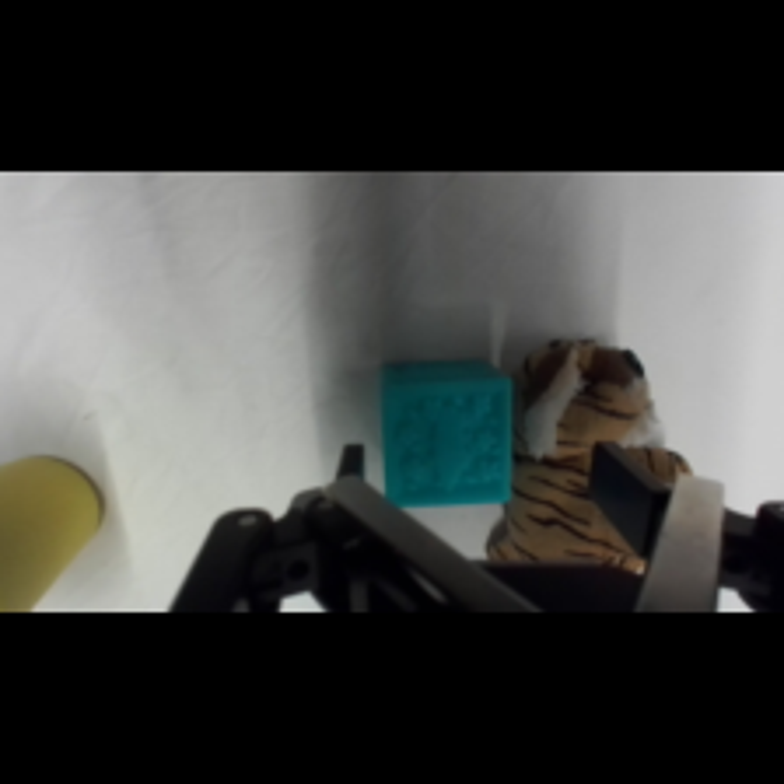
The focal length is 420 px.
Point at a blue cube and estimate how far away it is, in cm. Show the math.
Position in the image: (446, 425)
Edge pixels: (386, 434), (509, 434)
Size in the image = 509 - 386 = 123 px
True size ≈ 5.2 cm
Depth = focal length × true size / size in the image = 420 × 5.2 / 123 = 17.8 cm
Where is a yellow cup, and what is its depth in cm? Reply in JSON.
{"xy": [50, 509], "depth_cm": 19.6}
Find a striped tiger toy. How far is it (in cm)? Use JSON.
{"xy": [572, 397], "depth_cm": 17.6}
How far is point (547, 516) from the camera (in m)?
0.188
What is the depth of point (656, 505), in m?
0.113
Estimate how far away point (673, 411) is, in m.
0.224
